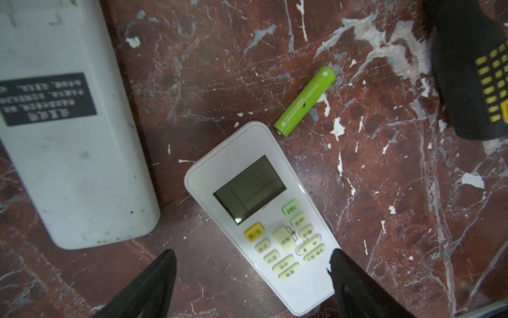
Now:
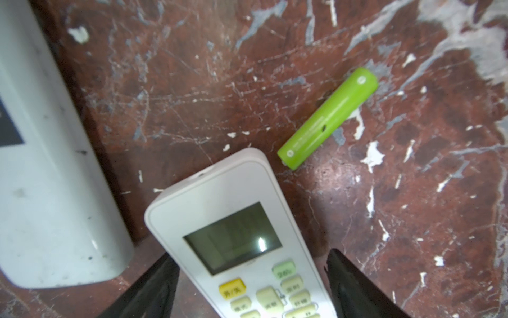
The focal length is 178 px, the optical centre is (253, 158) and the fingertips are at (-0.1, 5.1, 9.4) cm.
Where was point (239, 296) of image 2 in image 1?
[261, 238]
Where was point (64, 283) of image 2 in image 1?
[105, 240]
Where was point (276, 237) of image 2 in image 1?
[281, 182]
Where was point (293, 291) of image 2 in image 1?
[300, 224]
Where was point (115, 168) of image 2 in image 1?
[149, 143]
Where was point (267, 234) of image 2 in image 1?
[274, 181]
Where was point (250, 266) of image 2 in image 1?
[265, 209]
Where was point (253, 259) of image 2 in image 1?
[266, 204]
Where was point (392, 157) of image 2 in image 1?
[350, 129]
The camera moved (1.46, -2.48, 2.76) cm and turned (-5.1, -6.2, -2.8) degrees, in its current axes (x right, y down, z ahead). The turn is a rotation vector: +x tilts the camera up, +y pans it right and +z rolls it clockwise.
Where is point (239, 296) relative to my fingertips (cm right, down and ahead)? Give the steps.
In image 1: (261, 238)
Lens distortion: small
Without the rotation = (261, 238) rotated by (5.1, 6.2, 2.8) degrees = (276, 221)
Disparity in y = 221 - 296 = -75 px
Pixels from centre = 221 - 158 = 63 px
Depth = (focal length · move down - pixels from centre · move ahead) / disparity = (178 · (-2.48) - 63 · 2.76) / (-75) = (-441.44 - 173.88) / (-75) = -615.32 / (-75) = 8.2 cm
Right of the camera ≈ -0.6 cm
Down from the camera ≈ 5.9 cm
From the fingertips = (right, down, depth) - fingertips = (-0.6, 5.9, 8.2) - (-0.1, 5.1, 9.4) = (-0.5, 0.8, -1.2) cm
Between the fingers? yes
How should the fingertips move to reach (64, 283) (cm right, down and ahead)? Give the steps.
In image 1: (105, 240)
Lens distortion: small
Without the rotation = (105, 240) rotated by (5.1, 6.2, 2.8) degrees = (136, 210)
Disparity in y = 210 - 283 = -73 px
Pixels from centre = 210 - 158 = 52 px
Depth = (focal length · move down - pixels from centre · move ahead) / disparity = (178 · (-2.48) - 52 · 2.76) / (-73) = (-441.44 - 143.52) / (-73) = -584.96 / (-73) = 8.0 cm
Right of the camera ≈ -8.5 cm
Down from the camera ≈ 5.3 cm
From the fingertips = (right, down, depth) - fingertips = (-8.5, 5.3, 8.0) - (-0.1, 5.1, 9.4) = (-8.4, 0.2, -1.4) cm
Between the fingers? no
